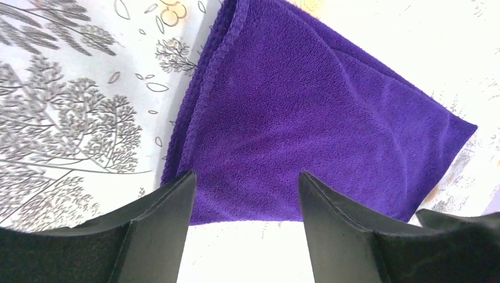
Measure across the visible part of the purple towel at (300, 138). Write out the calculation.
Real size ≈ 15.9 cm
Edge pixels: (248, 219), (360, 49)
Size in pixels = √((360 − 248)² + (219 − 49)²) = 204 px
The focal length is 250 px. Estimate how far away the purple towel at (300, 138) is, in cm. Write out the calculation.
Distance from the camera = focal length × real size / size in pixels = 250 × 15.9 / 204 = 19.5 cm
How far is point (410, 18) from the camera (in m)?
0.21
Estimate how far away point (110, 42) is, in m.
0.12
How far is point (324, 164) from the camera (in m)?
0.23
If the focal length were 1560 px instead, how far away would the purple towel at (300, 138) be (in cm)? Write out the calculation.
Distance from the camera = focal length × real size / size in pixels = 1560 × 15.9 / 204 = 121.6 cm
